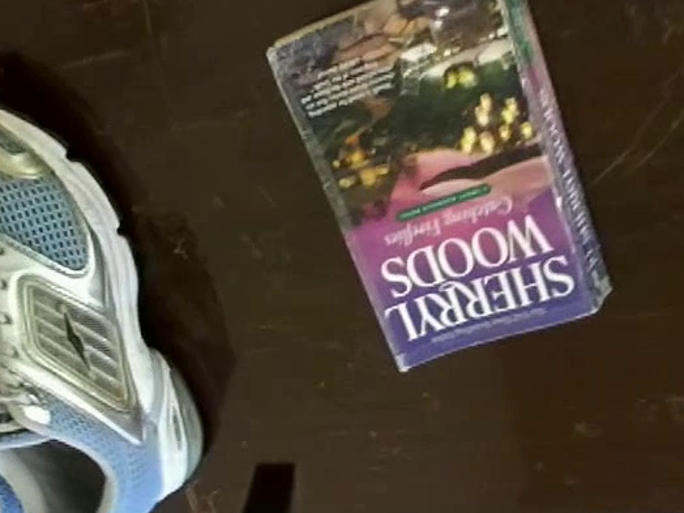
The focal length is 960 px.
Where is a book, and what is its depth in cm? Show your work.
Location: (413, 78)
Edge pixels: (329, 198), (562, 128)
Apparent span = sqrt((562 - 329)**2 + (198 - 128)**2) = 243 px
True span ~ 11.3 cm
Depth = focal length * true span / apparent span = 960 * 11.3 / 243 = 44.6 cm
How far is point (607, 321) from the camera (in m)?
0.503
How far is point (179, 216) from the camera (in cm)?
53.2
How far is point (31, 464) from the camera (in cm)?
52.7
